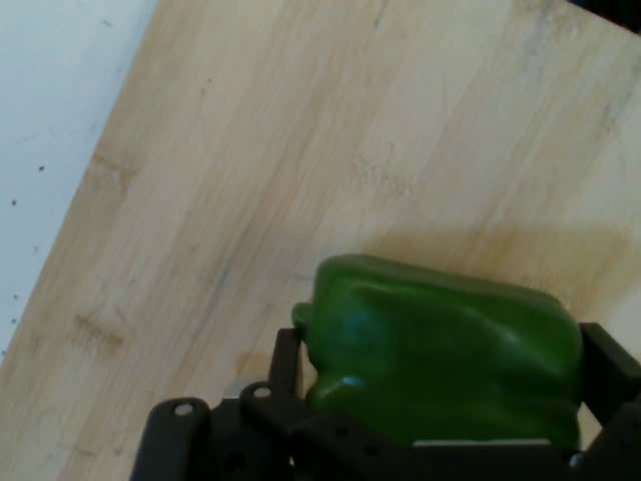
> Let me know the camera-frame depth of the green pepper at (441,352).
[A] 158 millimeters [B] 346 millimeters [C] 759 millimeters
A
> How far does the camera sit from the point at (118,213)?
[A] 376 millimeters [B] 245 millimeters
B
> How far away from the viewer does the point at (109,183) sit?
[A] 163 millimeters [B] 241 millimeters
B
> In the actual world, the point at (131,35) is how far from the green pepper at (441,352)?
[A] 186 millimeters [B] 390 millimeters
A
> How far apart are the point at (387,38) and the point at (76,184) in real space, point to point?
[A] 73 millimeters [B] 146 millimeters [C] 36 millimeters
B
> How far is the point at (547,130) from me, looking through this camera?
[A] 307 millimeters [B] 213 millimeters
B
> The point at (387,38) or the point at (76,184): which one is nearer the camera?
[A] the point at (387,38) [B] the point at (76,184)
A
